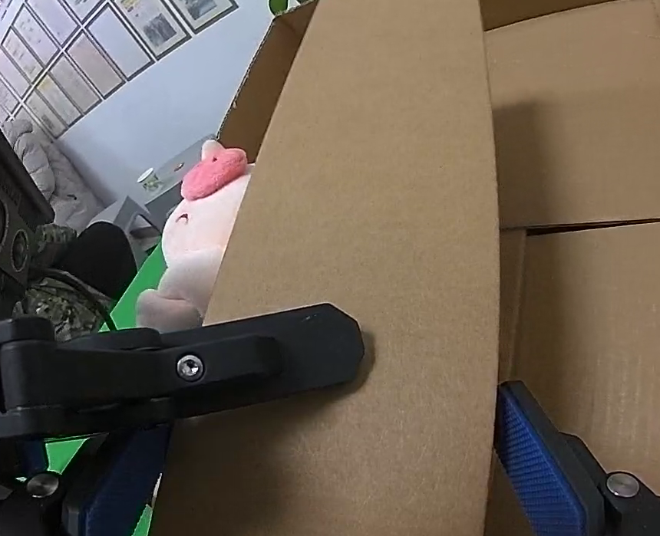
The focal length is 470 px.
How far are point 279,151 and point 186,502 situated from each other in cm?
10.7

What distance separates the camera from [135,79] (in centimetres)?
170.8

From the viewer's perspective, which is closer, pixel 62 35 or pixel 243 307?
pixel 243 307

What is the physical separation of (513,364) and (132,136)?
86.57 inches

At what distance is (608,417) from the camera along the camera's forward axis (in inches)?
6.35

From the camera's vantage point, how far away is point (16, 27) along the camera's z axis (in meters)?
1.702

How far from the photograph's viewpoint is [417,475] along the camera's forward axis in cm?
9.4

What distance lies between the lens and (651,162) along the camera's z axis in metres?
0.190

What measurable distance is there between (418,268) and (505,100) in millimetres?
194

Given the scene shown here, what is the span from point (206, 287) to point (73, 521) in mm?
130

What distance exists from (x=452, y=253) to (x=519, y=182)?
0.455 feet

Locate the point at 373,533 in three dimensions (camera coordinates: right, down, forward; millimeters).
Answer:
(9, 57, 90)

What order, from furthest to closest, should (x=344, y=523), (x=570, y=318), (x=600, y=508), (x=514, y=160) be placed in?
(x=514, y=160) > (x=570, y=318) > (x=344, y=523) > (x=600, y=508)

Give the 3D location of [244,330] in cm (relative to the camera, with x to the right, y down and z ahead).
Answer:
(-1.8, 1.3, 9.8)

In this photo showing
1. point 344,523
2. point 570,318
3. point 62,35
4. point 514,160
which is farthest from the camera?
point 62,35

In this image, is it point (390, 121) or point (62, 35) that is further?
point (62, 35)

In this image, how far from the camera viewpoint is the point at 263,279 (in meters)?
0.126

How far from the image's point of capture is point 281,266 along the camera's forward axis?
0.416ft

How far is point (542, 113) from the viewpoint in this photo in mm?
241

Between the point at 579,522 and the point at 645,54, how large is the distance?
26.2 cm

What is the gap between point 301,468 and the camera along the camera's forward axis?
100 millimetres

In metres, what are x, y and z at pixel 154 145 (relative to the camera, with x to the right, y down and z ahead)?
(-0.808, -0.561, 2.016)

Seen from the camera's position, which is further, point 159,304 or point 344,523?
point 159,304
